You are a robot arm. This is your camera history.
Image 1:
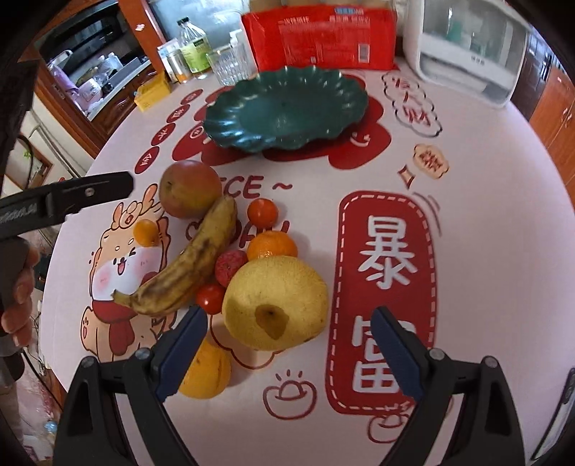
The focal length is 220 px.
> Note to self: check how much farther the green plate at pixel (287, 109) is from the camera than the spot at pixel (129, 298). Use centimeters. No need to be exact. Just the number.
12
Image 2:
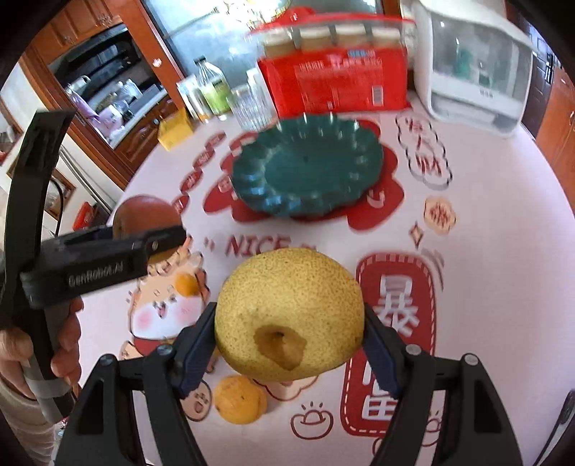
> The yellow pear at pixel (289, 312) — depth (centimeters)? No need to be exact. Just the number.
8
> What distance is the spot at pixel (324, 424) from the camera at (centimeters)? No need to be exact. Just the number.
17
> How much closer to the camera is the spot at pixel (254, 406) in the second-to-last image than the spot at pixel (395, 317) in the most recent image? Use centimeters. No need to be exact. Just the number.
5
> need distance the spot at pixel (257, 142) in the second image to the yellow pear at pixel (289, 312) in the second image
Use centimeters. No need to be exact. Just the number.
37
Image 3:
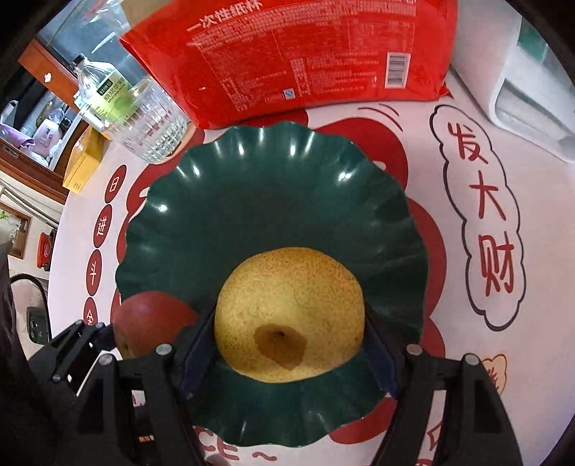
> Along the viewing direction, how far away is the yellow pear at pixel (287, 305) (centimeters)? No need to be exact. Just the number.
8
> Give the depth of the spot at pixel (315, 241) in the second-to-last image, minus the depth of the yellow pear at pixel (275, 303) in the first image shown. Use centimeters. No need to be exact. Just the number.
14
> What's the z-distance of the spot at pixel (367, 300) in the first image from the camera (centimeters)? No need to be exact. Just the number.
17
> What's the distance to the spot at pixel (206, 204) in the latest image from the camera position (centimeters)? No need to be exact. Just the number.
17
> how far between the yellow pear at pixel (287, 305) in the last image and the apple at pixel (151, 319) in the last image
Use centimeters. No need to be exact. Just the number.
9
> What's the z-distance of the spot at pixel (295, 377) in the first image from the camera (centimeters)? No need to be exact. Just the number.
16
